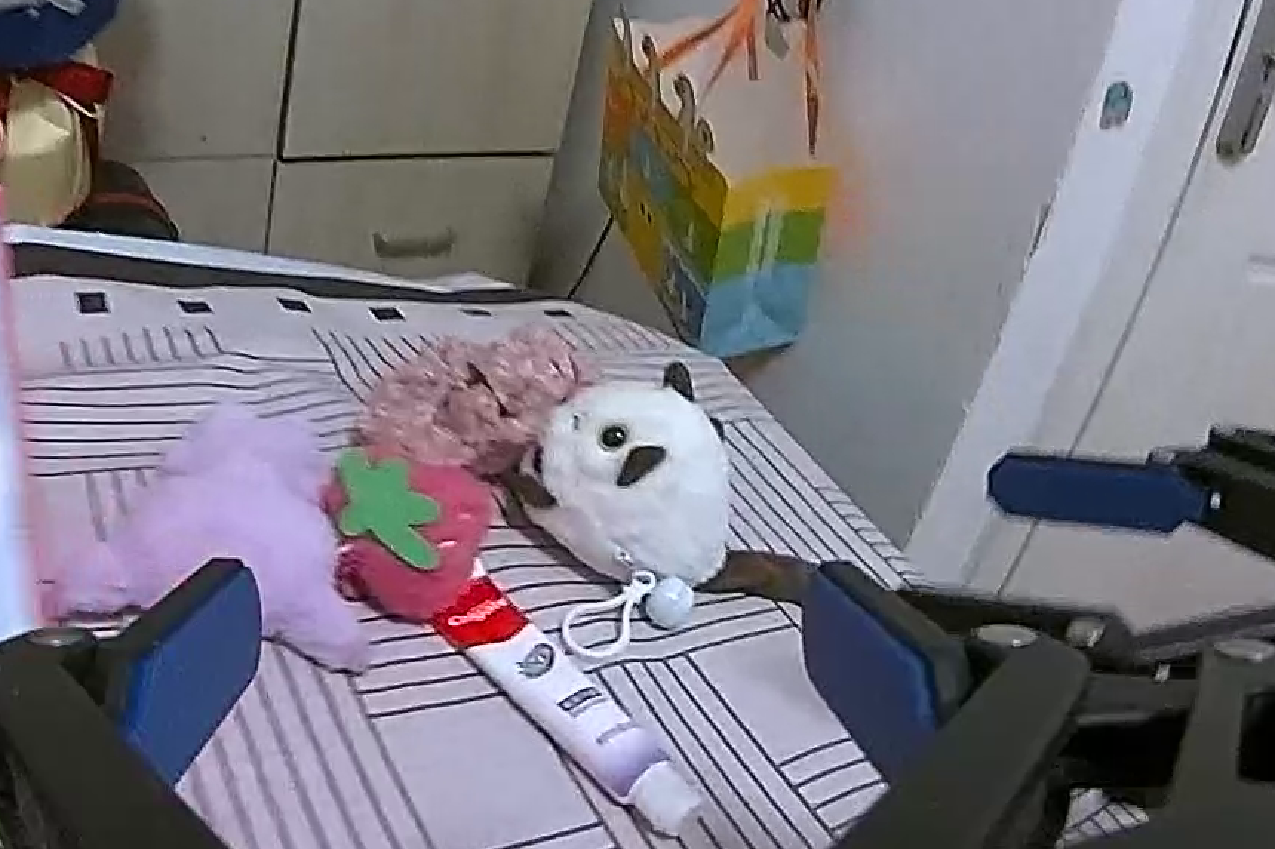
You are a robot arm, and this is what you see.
**Question:** The purple plush at (240,485) would vanish from the frame earliest under a pan in which direction, left or right?
**Answer:** right

**Question:** Drawing a vertical line through the purple plush at (240,485), how many of the white plush at (627,479) and the purple plush at (240,485) lie strictly to its right in the picture: one or none?
**Answer:** one

**Question:** With a gradient filter shading the lower part of the frame, which of the purple plush at (240,485) or the toothpaste tube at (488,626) receives heavier shading?
**Answer:** the toothpaste tube

